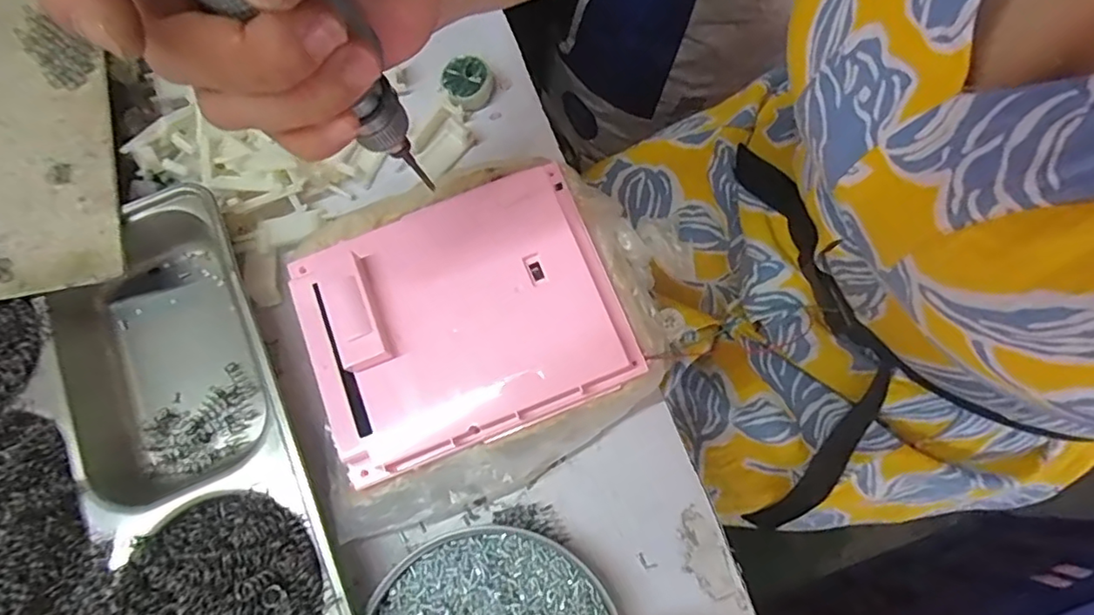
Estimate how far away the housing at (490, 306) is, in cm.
30.5
